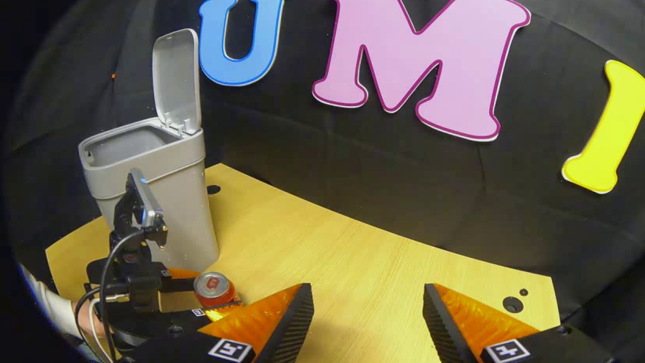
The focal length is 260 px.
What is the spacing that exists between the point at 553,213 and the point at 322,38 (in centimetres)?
60.5

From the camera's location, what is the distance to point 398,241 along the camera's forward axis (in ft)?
1.860

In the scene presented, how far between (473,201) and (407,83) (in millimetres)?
289

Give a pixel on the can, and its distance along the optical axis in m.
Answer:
(214, 290), 0.286 m

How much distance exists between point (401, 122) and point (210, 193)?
56.9 cm

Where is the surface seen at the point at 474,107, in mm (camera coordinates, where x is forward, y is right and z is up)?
(338, 244, 140)

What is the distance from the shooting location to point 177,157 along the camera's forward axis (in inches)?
12.84

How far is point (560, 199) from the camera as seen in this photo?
313 millimetres

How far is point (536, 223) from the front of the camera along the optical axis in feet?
1.199

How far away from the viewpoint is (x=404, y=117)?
1.371 ft

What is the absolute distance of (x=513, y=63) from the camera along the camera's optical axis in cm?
26.3

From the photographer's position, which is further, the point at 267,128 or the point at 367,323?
the point at 267,128

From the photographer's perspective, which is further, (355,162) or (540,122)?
(355,162)

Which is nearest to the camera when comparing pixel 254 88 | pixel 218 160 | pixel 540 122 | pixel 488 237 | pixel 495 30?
pixel 495 30

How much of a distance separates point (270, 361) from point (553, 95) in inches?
18.95

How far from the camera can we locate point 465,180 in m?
0.416

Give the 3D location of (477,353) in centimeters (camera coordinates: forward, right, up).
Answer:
(5.8, 5.4, -7.4)

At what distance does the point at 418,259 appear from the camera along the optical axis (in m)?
0.511
